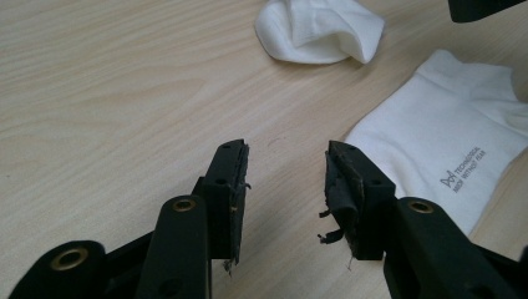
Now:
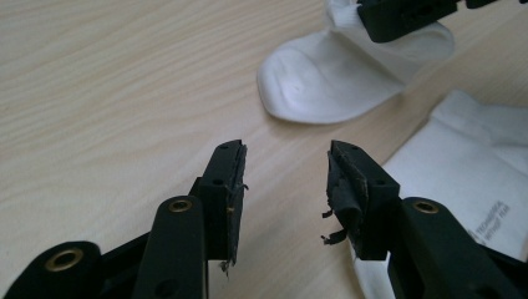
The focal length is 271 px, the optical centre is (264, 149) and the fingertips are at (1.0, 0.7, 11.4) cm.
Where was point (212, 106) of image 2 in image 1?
[209, 56]
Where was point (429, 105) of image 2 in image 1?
[414, 61]
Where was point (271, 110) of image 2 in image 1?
[275, 55]
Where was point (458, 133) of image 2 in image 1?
[440, 88]
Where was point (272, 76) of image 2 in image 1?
[273, 26]
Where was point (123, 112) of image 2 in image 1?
[119, 59]
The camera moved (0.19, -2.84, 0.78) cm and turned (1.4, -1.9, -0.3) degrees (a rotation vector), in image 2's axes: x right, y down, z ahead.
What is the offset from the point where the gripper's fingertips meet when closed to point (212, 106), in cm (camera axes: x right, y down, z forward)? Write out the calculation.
Match in image 1: (209, 56)
Lens distortion: small
With the camera's turn undone = (209, 56) rotated by (-1.4, 1.9, 0.3) degrees = (219, 64)
Disparity in y = 64 - 106 = -42 px
Pixels from centre = 64 - 149 = -85 px
Depth = (focal length * move down - pixels from centre * move ahead) / disparity = (271 * (-2.84) - (-85) * 0.78) / (-42) = (-769.64 - (-66.3)) / (-42) = -703.34 / (-42) = 16.7 cm
Right of the camera = (x - centre x) * depth / focal length = (212 - 264) * 16.7 / 271 = -3.2 cm
Down from the camera = (y - centre y) * depth / focal length = (106 - 149) * 16.7 / 271 = -2.6 cm
Offset = (right, down, depth) - fingertips = (-3.2, -2.6, 16.7) - (1.0, 0.7, 11.4) = (-4.2, -3.3, 5.3) cm
Between the fingers? no
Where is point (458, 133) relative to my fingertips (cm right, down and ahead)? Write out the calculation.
Match in image 1: (440, 88)
Lens distortion: small
With the camera's turn undone = (440, 88) rotated by (-1.4, 1.9, 0.3) degrees = (452, 95)
Disparity in y = 95 - 133 = -38 px
Pixels from centre = 95 - 149 = -54 px
Depth = (focal length * move down - pixels from centre * move ahead) / disparity = (271 * (-2.84) - (-54) * 0.78) / (-38) = (-769.64 - (-42.12)) / (-38) = -727.52 / (-38) = 19.1 cm
Right of the camera: about 13.8 cm
Down from the camera: about -1.1 cm
Offset = (right, down, depth) - fingertips = (13.8, -1.1, 19.1) - (1.0, 0.7, 11.4) = (12.8, -1.8, 7.7) cm
Between the fingers? no
